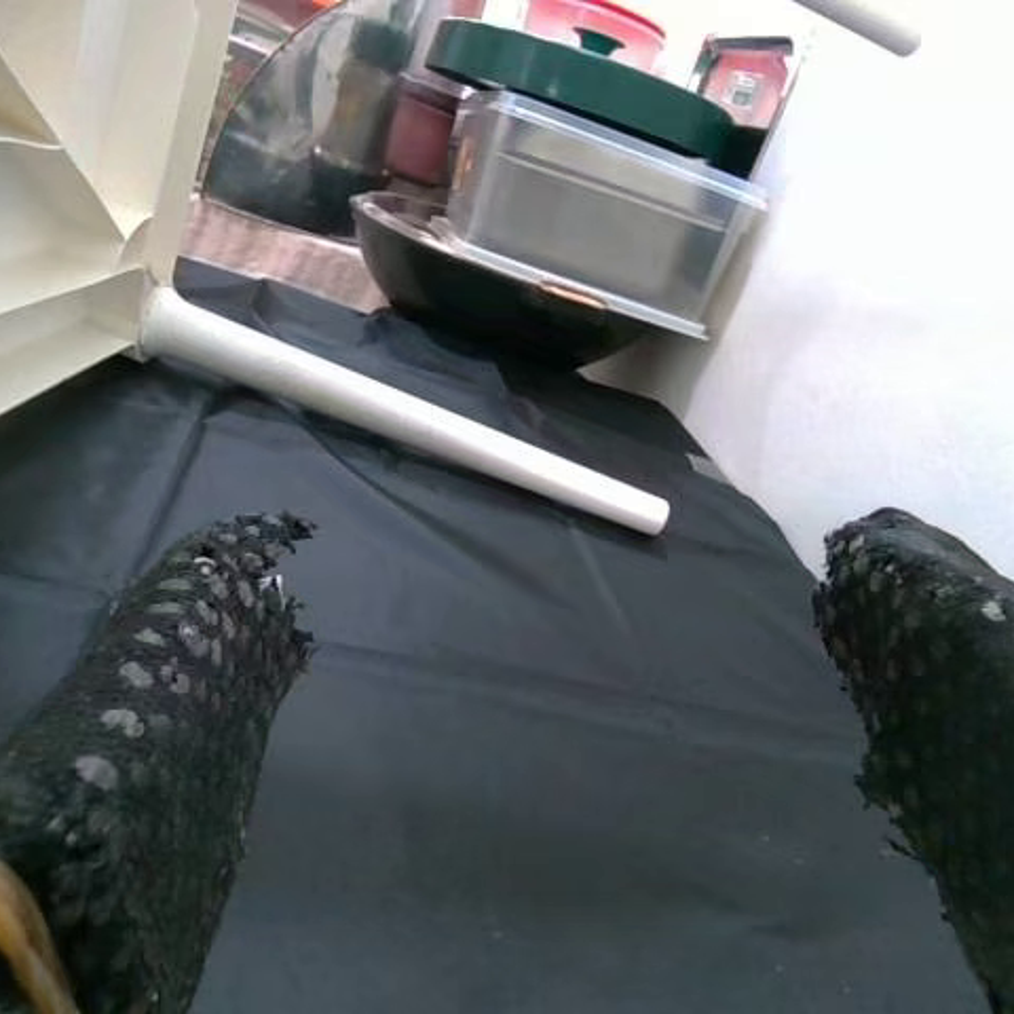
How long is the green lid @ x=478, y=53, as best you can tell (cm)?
Around 30.2 centimeters, longest side.
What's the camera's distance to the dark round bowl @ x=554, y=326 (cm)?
Approximately 84.9 centimeters.
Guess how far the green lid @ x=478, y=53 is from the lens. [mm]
Somewhere near 795 millimeters.
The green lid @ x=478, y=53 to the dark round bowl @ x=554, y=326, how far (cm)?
approx 26.2 centimeters
